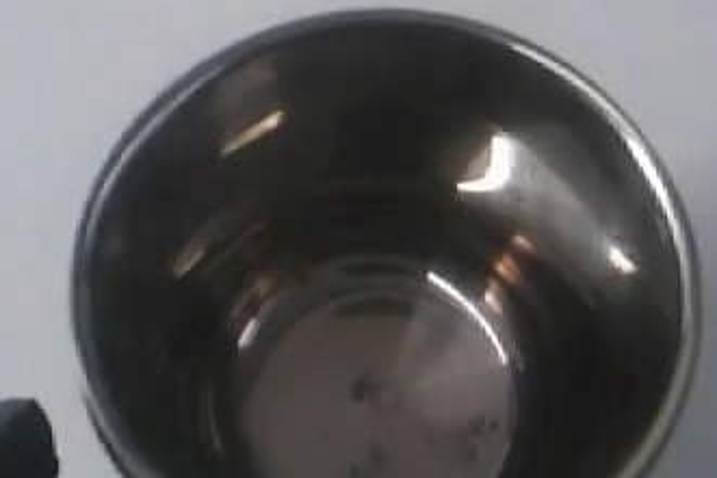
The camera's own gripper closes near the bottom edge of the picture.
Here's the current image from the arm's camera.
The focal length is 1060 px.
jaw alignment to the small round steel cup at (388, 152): 0.1 inches left, then 0.9 inches up
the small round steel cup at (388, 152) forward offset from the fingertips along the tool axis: 1.8 inches
